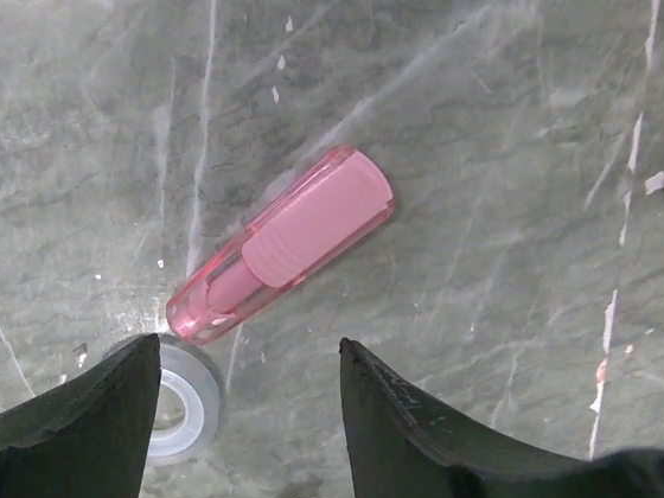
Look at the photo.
### Which sideways nudge to the tape roll located at (185, 404) is the risky one with the pink tube located at (292, 237) nearby, right or left from the camera's view?
right

### Shifting my gaze from the pink tube located at (292, 237) to the tape roll located at (185, 404) in this shot, do my eyes move left or right?
left

### If the photo were read like a map with north at the top, which of the tape roll located at (185, 404) or the pink tube located at (292, 237) would be further north?
the pink tube

